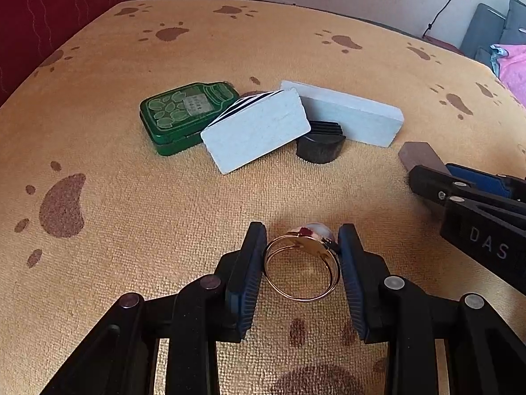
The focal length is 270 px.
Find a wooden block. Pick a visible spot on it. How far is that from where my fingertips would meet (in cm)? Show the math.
Where the fingertips would meet: at (299, 230), depth ≈ 13.1 cm
Wooden block: at (263, 123), depth ≈ 15.1 cm
Forward = object depth - fingertip depth = 15.1 - 13.1 = 2.0 cm
Right of the fingertips ≈ -2.0 cm
Down from the fingertips ≈ -5.5 cm
Total distance = √(forward² + right² + down²) = √(2.0² + (-2.0)² + (-5.5)²) = 6.2 cm
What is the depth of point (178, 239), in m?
0.122
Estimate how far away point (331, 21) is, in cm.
38.8
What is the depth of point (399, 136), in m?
0.217
